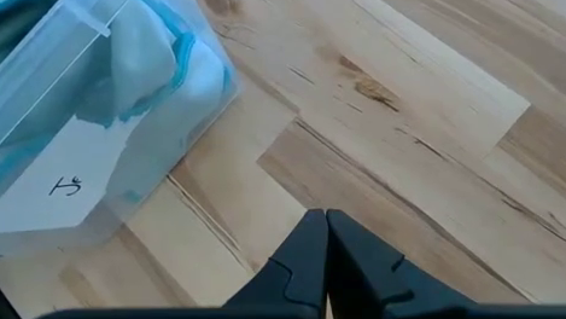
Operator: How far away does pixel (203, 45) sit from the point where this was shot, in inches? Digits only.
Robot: 9.2
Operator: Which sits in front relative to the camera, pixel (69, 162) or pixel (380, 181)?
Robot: pixel (69, 162)
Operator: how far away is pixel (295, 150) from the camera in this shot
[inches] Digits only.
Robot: 9.7
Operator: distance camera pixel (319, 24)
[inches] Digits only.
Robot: 10.2
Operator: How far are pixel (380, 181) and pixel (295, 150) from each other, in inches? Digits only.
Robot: 2.2
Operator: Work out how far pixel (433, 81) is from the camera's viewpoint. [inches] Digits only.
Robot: 9.3
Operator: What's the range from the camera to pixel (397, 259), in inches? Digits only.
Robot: 2.9
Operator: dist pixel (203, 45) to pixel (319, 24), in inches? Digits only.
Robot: 3.1
